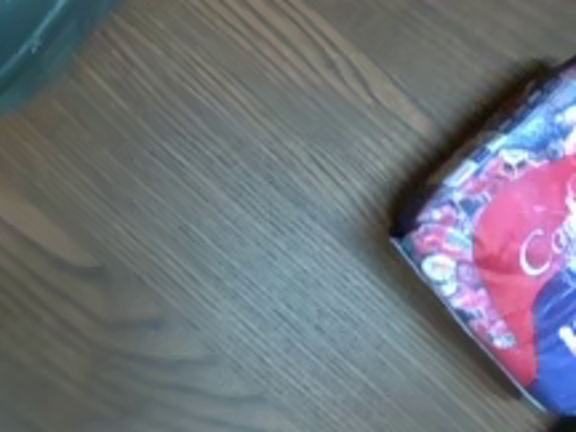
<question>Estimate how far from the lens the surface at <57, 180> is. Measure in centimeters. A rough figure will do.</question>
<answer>around 41 centimeters</answer>
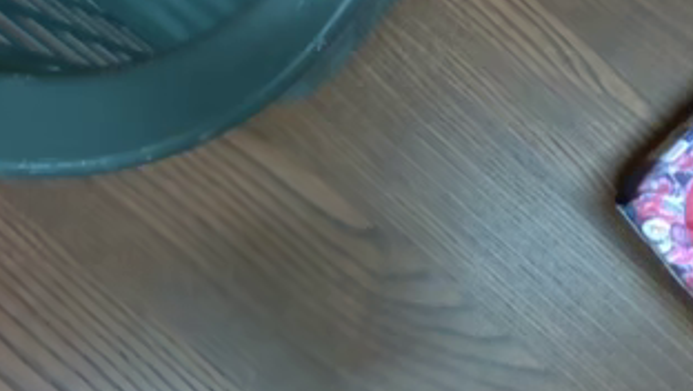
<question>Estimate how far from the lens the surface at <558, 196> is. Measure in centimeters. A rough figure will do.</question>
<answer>around 41 centimeters</answer>
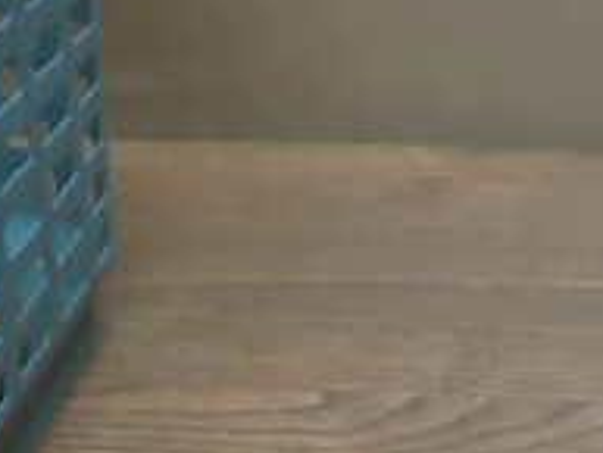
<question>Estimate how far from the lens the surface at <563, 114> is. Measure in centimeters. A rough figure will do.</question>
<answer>around 61 centimeters</answer>
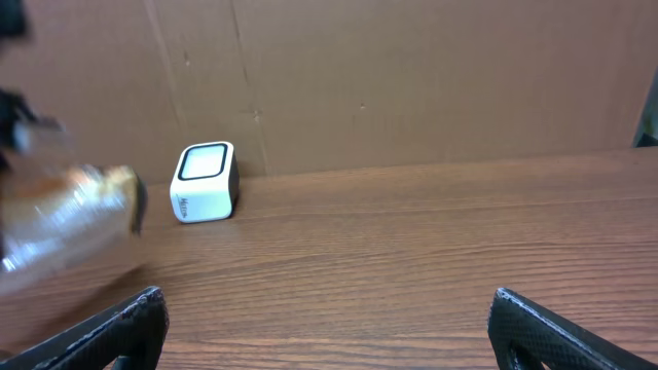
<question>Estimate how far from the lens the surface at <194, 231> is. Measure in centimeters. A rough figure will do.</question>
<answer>around 49 centimeters</answer>
